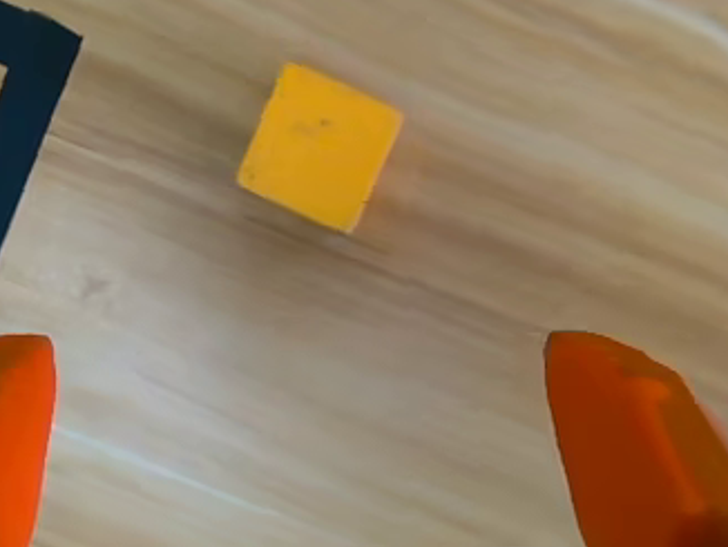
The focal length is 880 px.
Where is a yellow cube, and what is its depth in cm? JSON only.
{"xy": [322, 139], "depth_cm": 26.4}
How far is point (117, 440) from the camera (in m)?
0.317
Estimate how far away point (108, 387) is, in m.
0.314
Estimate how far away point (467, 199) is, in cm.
30.7
